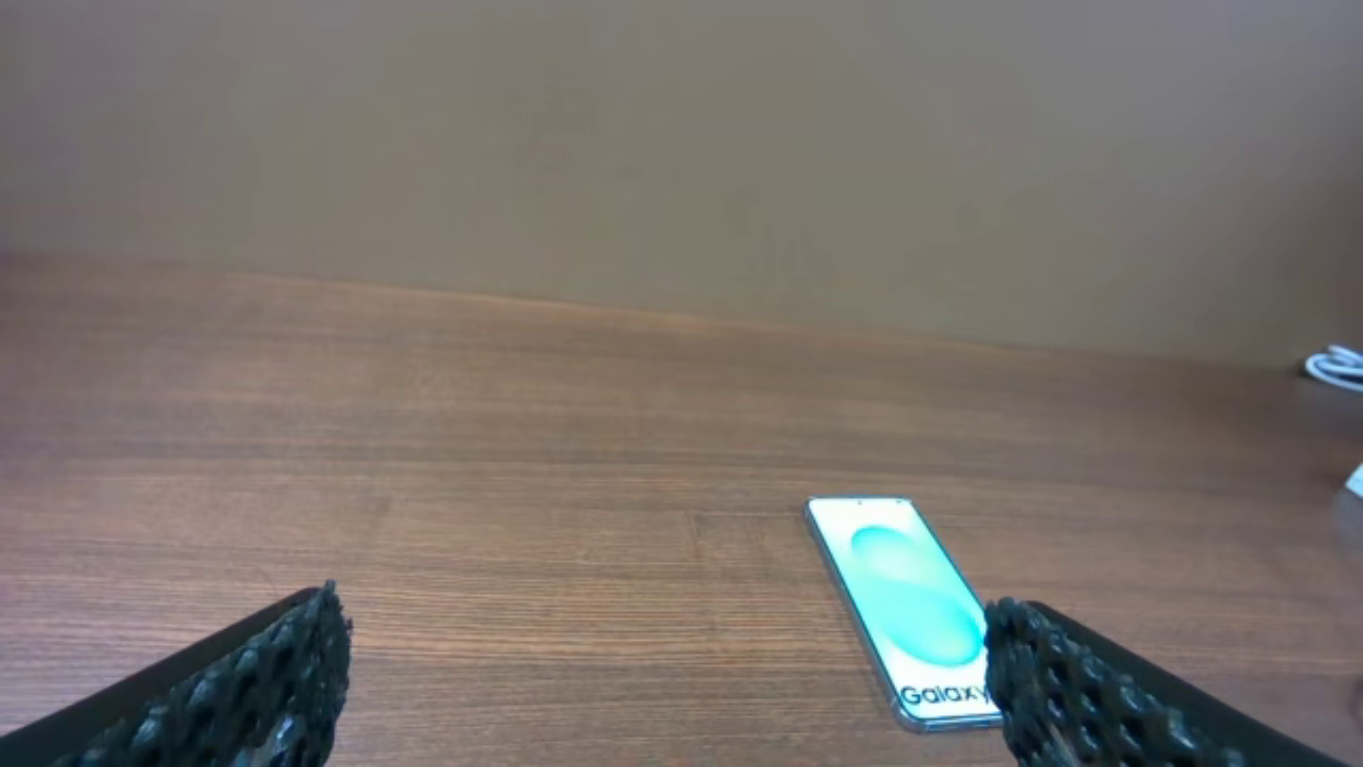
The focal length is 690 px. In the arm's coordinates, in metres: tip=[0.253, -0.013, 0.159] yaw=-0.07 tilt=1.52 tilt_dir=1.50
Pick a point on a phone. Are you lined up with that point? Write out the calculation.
Phone: at (906, 589)
Where the gripper would land, going straight down: below the picture
Offset right in the picture ≈ 0.141 m
Offset up in the picture ≈ 0.193 m
Picture right, in the arm's axes = (cos(yaw), sin(yaw)) = (cos(-0.07), sin(-0.07)) = (0.998, -0.070)
Picture up, in the arm's axes = (-sin(yaw), cos(yaw)) = (0.070, 0.998)
Move = offset right · picture right + offset up · picture up = 0.141 · (0.998, -0.070) + 0.193 · (0.070, 0.998) = (0.154, 0.183) m
Goal = tip + move = (0.253, -0.013) + (0.154, 0.183) = (0.407, 0.170) m
Length of the move = √(0.154² + 0.183²) = 0.239 m
Lined up (within 0.02 m)? 0.239 ≥ 0.02, so no
